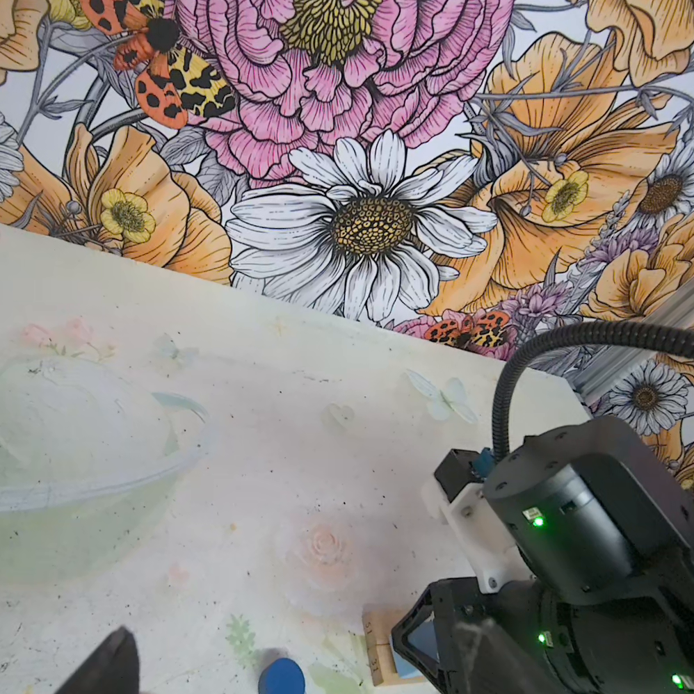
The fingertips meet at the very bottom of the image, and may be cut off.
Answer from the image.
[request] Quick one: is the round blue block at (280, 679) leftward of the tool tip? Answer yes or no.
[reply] Yes
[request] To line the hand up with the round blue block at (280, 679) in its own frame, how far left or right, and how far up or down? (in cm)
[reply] Left by 1.6 cm and down by 22.7 cm
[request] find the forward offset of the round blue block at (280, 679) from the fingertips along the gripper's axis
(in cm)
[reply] 14.6 cm
